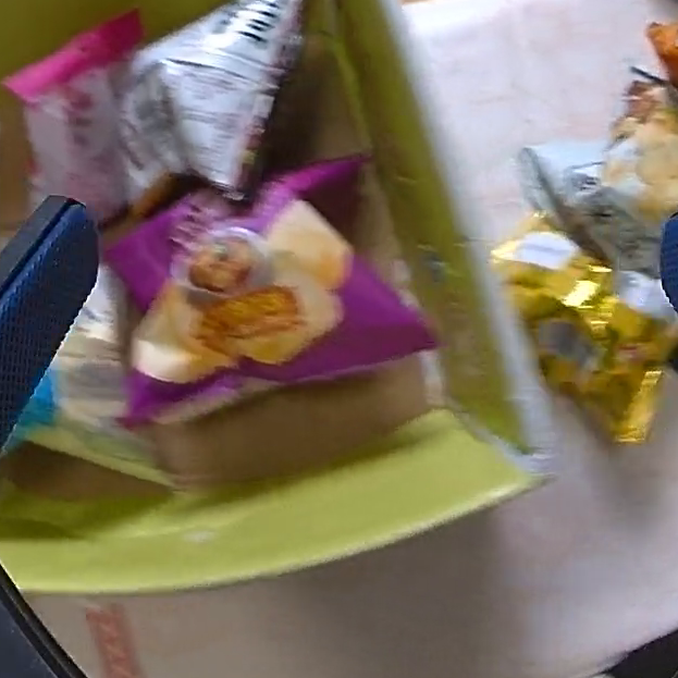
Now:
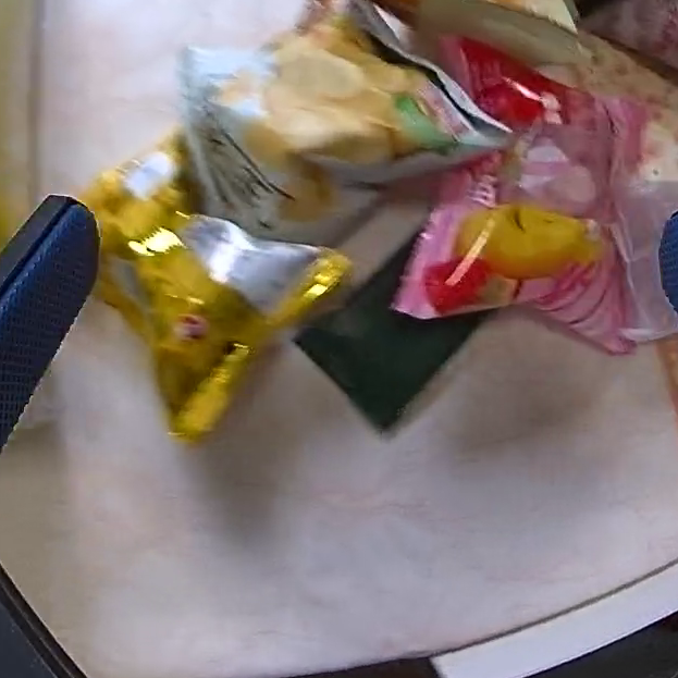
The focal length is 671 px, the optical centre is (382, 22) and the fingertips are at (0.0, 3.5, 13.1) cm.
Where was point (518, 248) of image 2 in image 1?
out of view
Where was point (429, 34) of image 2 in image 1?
out of view
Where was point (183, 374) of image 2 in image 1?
[625, 391]
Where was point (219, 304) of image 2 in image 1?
[643, 332]
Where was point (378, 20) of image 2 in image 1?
out of view
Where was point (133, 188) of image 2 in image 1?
[540, 263]
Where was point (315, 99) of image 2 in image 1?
[677, 169]
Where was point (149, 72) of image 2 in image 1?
[493, 172]
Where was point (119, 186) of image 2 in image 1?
[523, 264]
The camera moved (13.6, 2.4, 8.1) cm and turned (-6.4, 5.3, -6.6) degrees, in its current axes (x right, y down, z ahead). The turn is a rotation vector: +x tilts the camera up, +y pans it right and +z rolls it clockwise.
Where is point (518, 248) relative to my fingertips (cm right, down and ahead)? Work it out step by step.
In image 1: out of view, so can't triangulate
Depth by eye ~ 23.4 cm
Right of the camera ~ 5.0 cm
Down from the camera ~ 8.4 cm
Offset = (right, down, depth) - fingertips = (5.0, 8.4, 23.4) - (0.0, 3.5, 13.1) = (5.0, 4.9, 10.3) cm
Between the fingers? no
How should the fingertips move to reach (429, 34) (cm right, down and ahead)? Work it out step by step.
In image 1: out of view, so can't triangulate
Depth by eye ~ 27.8 cm
Right of the camera = (x - centre x) * depth / focal length = (429 - 382) * 27.8 / 671 = 1.9 cm
Down from the camera = (y - centre y) * depth / focal length = (34 - 22) * 27.8 / 671 = 0.5 cm
Offset = (right, down, depth) - fingertips = (1.9, 0.5, 27.8) - (0.0, 3.5, 13.1) = (1.9, -3.0, 14.7) cm
Between the fingers? no
